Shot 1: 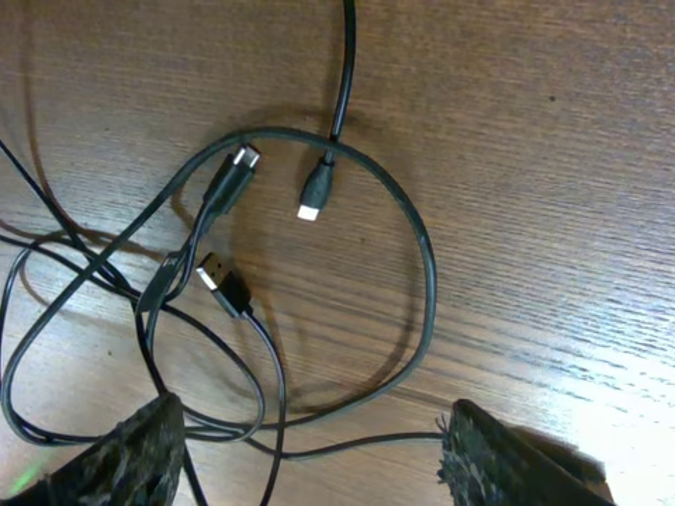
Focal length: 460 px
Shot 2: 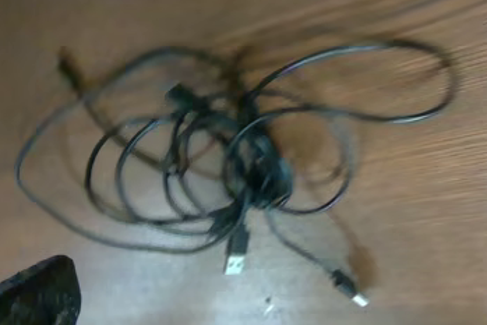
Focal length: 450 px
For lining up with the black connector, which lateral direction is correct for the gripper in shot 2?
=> right
